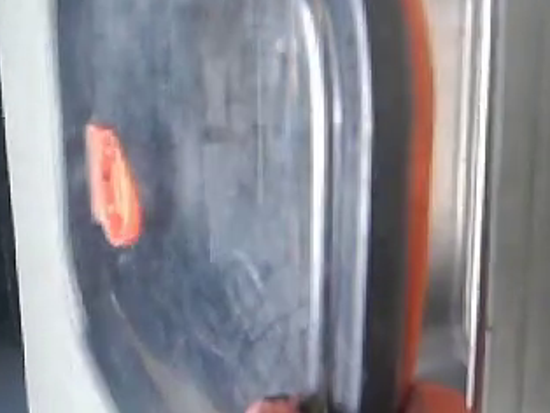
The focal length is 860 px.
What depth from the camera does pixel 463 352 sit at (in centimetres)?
14.6

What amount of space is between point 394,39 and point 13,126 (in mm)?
803

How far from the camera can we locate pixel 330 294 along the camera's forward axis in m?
0.103

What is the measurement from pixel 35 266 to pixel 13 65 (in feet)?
0.610

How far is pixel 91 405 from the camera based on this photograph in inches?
26.12

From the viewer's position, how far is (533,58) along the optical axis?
141 millimetres

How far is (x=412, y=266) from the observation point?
10.1cm

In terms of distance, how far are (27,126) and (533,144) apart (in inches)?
27.61

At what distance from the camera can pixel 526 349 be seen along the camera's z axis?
15.0cm

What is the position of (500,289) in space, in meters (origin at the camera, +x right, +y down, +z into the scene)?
(0.038, 0.014, 0.144)

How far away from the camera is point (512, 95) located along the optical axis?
0.459ft

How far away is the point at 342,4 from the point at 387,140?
0.016 m

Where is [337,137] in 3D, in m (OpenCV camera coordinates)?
(0.007, -0.008, 0.100)

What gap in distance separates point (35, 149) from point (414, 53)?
27.76 inches

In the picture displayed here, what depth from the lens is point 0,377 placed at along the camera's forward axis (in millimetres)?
1945

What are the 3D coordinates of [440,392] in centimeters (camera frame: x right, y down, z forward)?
(2.2, 2.5, 11.3)

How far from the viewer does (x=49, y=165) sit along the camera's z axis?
722 mm
